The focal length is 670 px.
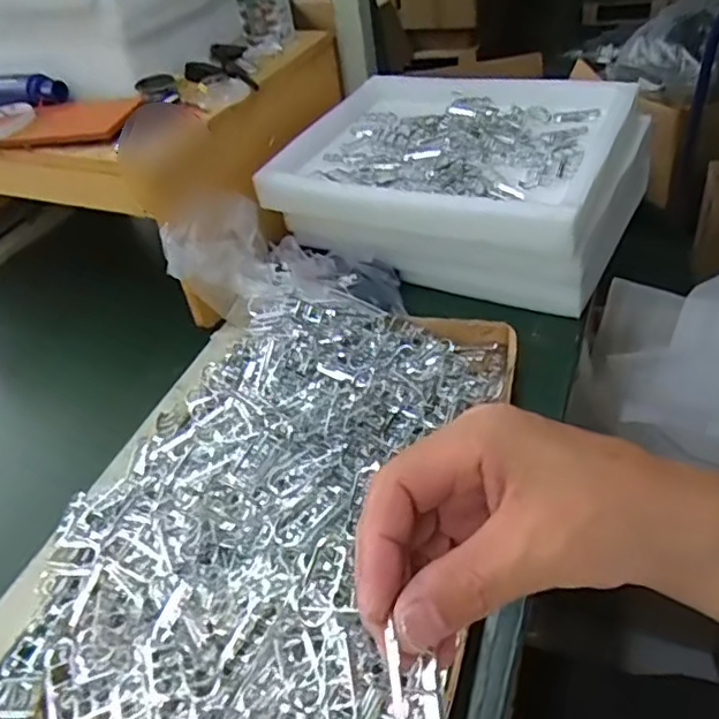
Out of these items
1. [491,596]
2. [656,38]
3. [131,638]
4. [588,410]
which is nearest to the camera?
[491,596]

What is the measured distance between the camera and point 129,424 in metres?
1.010

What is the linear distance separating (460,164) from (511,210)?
0.121m

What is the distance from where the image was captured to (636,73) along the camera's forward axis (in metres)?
1.781

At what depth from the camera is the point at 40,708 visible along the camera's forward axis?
43.0 centimetres

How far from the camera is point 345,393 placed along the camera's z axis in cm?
55.7

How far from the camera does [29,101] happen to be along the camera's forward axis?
72.9 centimetres

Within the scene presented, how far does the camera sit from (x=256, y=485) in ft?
1.579

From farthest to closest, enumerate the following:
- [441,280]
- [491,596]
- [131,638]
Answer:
[441,280] > [131,638] > [491,596]

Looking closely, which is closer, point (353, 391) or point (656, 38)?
point (353, 391)

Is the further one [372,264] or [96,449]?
[96,449]

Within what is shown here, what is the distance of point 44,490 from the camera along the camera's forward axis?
3.150 ft

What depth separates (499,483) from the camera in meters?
0.247

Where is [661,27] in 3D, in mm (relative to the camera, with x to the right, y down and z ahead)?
(773, -849, 1651)

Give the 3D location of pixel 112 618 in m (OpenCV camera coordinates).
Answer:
(-0.165, 0.173, 0.456)

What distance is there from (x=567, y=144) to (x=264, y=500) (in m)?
0.494

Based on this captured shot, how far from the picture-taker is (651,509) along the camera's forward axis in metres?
0.251

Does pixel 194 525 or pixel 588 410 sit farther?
pixel 588 410

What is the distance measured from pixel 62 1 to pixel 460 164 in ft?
1.441

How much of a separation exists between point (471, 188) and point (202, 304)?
12.27 inches

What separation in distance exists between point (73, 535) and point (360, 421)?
0.253 meters

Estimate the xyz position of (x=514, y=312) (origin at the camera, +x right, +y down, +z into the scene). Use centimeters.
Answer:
(16.6, -5.0, 70.6)

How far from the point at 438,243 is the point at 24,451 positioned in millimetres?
664
